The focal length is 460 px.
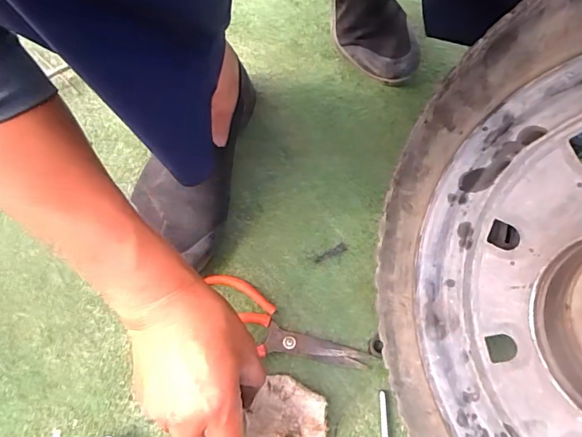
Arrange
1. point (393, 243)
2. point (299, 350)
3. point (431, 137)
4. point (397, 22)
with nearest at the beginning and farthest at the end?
point (431, 137) → point (393, 243) → point (299, 350) → point (397, 22)

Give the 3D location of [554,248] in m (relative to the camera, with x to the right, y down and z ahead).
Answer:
(0.198, 0.022, 0.345)

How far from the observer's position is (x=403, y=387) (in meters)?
0.404

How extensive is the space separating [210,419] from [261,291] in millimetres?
175

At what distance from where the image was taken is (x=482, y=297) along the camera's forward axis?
392 millimetres

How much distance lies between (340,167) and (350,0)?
20.8cm

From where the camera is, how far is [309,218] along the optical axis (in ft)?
1.701

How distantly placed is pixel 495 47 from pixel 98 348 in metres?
0.437

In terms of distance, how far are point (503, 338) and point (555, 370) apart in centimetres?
7.6

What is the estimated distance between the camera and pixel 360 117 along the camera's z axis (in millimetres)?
567

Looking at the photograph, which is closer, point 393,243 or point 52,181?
point 52,181

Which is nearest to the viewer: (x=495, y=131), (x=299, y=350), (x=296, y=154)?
(x=495, y=131)

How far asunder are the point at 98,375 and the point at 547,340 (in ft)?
1.284

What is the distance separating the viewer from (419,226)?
15.30 inches

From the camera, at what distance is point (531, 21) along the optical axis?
11.52 inches

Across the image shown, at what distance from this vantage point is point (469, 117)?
33.9cm

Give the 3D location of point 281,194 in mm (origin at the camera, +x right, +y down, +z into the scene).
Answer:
(-10, -28, 530)

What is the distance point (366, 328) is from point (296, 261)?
10.1 cm

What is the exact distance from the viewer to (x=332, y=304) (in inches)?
18.80

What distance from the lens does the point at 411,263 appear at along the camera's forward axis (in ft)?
1.307

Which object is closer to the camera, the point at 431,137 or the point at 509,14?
the point at 509,14

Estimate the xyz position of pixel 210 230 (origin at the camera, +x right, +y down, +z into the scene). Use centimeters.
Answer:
(-8.2, 1.3, 47.3)

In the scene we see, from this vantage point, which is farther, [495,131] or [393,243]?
[393,243]
